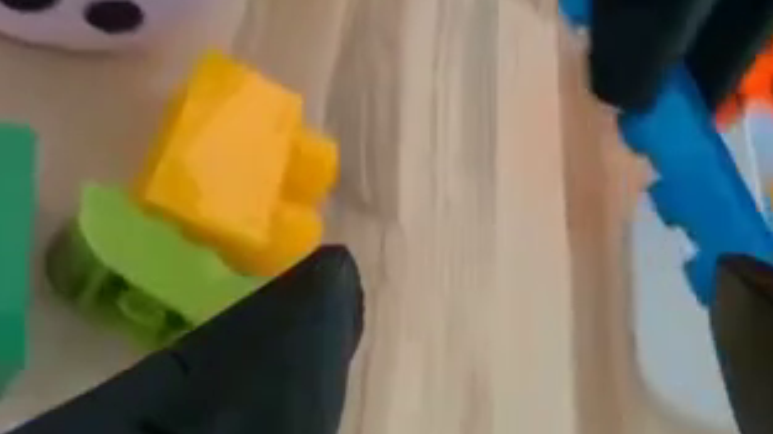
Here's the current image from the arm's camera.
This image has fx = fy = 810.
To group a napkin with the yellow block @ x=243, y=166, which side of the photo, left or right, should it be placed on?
Left
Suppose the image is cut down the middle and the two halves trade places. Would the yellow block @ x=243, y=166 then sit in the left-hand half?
No
